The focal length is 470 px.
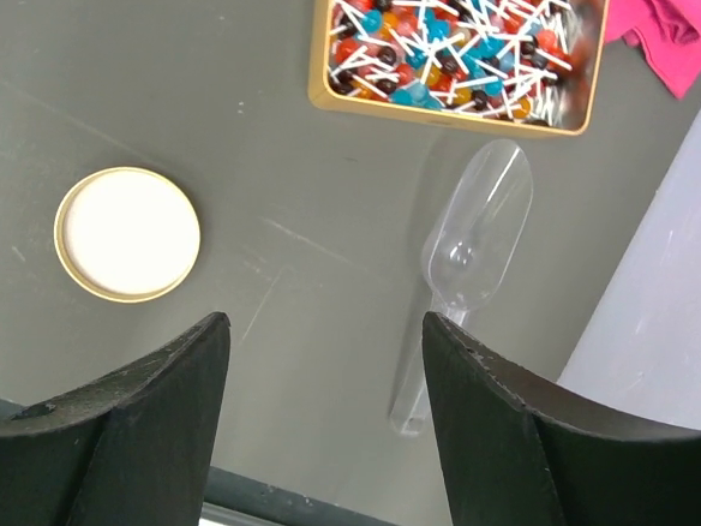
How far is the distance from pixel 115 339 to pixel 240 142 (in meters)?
0.156

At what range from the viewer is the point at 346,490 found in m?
0.381

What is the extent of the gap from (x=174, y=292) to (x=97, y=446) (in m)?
0.263

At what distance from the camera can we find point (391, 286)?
0.360 m

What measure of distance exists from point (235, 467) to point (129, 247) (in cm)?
18.0

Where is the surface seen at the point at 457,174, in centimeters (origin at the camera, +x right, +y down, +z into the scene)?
(8.2, -6.7, 36.0)

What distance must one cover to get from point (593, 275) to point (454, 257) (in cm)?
13.9

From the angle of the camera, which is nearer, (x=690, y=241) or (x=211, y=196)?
(x=211, y=196)

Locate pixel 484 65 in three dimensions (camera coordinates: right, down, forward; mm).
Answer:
(93, -138, 327)

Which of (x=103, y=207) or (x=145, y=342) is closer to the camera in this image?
(x=103, y=207)

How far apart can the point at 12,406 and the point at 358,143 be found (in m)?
0.290

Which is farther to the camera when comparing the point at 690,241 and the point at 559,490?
the point at 690,241

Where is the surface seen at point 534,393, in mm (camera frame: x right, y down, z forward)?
(34, 24, 87)

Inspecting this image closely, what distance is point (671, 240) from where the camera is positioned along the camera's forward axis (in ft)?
1.355

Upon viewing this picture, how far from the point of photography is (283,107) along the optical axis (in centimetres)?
31.4

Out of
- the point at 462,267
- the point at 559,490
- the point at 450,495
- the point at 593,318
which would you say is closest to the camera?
the point at 559,490

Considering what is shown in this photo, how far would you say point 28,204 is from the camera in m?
0.280

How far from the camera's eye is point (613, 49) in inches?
14.99

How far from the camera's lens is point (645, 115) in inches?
15.75

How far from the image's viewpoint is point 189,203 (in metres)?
0.302

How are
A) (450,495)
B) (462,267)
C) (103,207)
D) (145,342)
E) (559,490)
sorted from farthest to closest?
(462,267)
(145,342)
(103,207)
(450,495)
(559,490)

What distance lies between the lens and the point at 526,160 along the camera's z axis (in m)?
0.374

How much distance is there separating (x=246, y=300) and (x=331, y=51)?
0.176 meters
